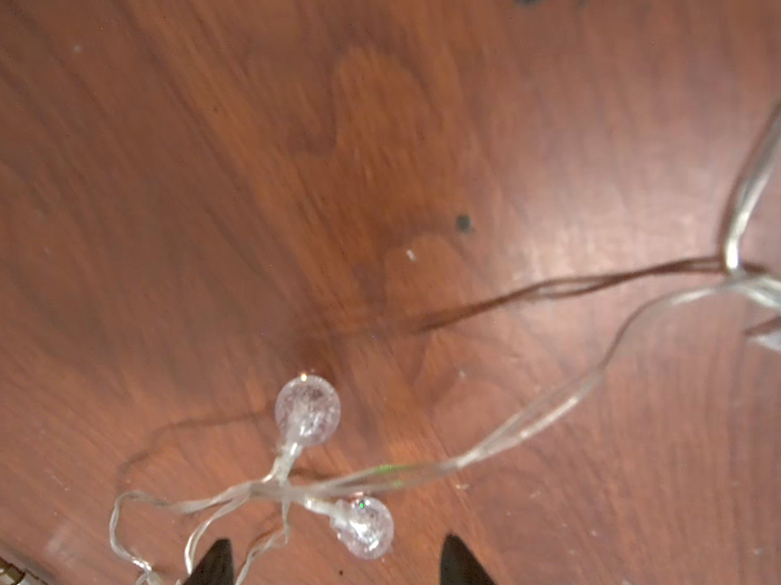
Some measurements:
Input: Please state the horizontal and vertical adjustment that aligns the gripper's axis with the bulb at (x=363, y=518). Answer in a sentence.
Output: The alignment correction needed for the bulb at (x=363, y=518) in the tool frame is 0.8 cm to the right and 2.7 cm down.
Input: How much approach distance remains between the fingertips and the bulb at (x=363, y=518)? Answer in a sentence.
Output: The approach-axis offset between the TCP and the bulb at (x=363, y=518) is 3.0 cm.
